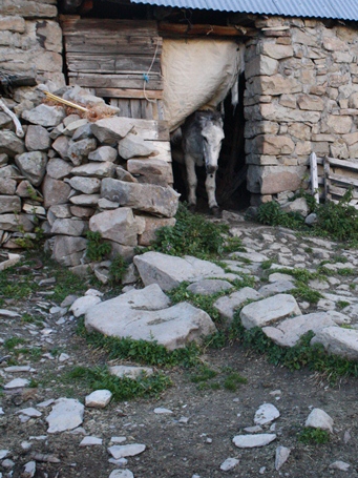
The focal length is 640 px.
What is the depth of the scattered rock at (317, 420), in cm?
383.8
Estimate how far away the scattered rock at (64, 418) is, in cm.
398.2
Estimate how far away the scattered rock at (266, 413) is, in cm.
407.0
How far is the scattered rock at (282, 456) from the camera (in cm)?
358.2
